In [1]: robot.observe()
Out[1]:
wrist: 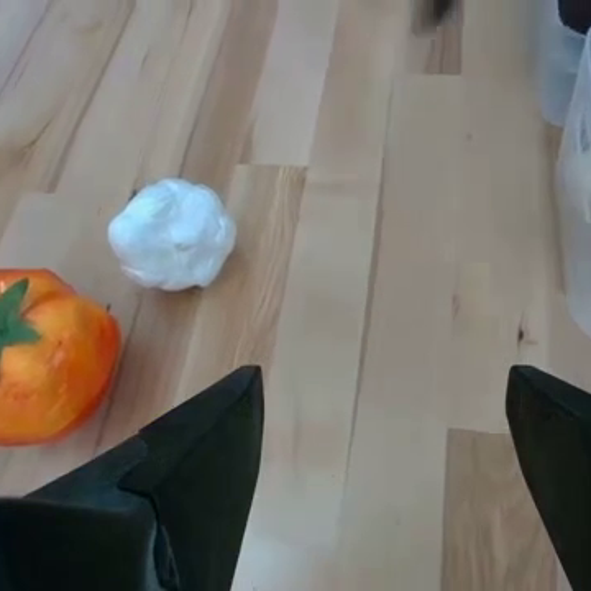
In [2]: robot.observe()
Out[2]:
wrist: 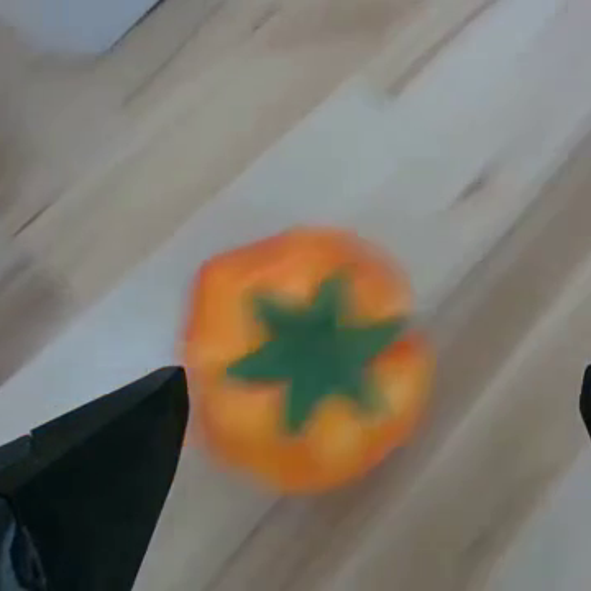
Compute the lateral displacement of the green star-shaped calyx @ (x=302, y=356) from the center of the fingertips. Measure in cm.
left: 1.9
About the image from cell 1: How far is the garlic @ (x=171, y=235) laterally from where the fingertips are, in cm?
left: 8.9
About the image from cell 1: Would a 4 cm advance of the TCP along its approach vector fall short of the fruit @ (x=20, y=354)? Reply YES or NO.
YES
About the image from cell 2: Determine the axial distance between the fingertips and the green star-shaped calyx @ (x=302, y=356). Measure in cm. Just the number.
3.3
